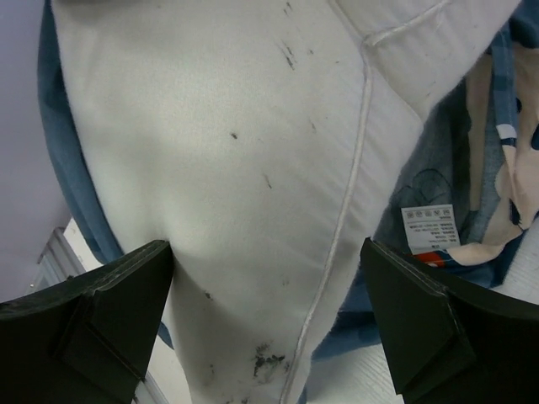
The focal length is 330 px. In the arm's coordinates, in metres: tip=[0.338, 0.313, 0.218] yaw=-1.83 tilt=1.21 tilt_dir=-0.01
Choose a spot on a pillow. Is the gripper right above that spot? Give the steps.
Pillow: pixel (253, 168)
Spot straight below the gripper: (261, 242)
Gap right in the image ≈ 0.014 m (as if seen from straight overhead; perspective puts the point's pixel left of the landing spot)
Gap up in the image ≈ 0.023 m
Image right, in the arm's axes = (cos(yaw), sin(yaw)) = (cos(-1.83), sin(-1.83)) = (-0.256, -0.967)
Image up, in the arm's axes = (-sin(yaw), cos(yaw)) = (0.967, -0.256)
Move = gap right * image right + gap up * image up = 0.014 * (-0.256, -0.967) + 0.023 * (0.967, -0.256) = (0.019, -0.019) m
New position = tip + move = (0.338, 0.313) + (0.019, -0.019) = (0.357, 0.294) m
Distance to move = sqrt(0.019^2 + (-0.019)^2) = 0.027 m
Lined up (within 0.02 m)? 0.027 >= 0.02, so no
